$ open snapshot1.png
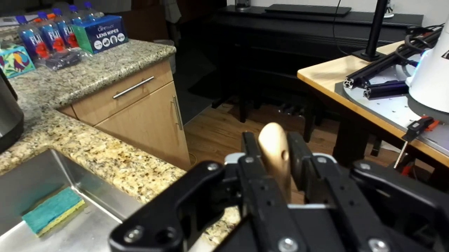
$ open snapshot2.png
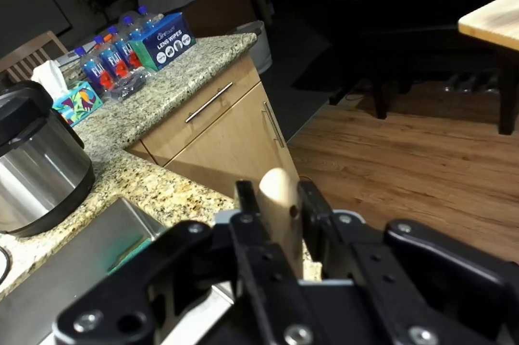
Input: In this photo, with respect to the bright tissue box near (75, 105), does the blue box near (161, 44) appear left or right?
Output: right
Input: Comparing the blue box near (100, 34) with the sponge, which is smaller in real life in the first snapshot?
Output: sponge
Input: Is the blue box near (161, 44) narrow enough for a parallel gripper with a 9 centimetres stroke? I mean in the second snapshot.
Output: No
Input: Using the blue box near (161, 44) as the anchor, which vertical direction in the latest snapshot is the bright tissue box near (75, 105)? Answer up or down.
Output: down
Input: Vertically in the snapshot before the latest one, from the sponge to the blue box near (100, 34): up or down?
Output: up
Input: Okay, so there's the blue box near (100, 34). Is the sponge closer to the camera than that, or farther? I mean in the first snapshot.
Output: closer
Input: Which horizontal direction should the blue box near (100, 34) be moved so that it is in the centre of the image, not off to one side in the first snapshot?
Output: right
